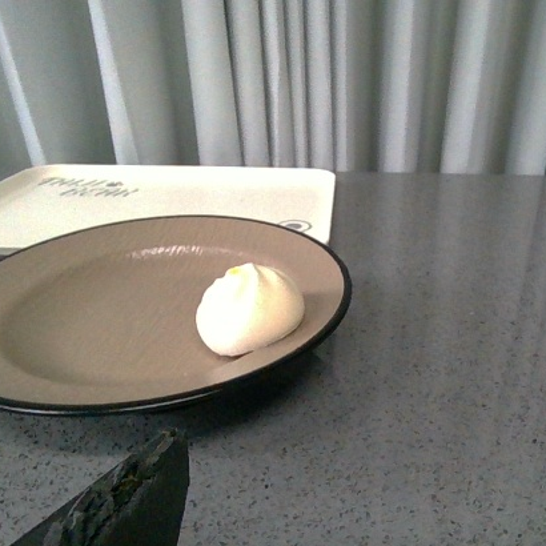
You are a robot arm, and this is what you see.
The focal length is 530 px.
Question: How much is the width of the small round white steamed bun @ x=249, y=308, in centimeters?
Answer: 5.7 cm.

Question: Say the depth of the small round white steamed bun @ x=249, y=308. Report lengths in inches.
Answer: 10.1 in.

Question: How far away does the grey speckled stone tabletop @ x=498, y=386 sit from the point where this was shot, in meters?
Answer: 0.306 m.

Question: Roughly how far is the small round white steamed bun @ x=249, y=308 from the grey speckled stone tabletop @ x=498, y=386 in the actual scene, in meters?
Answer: 0.149 m.

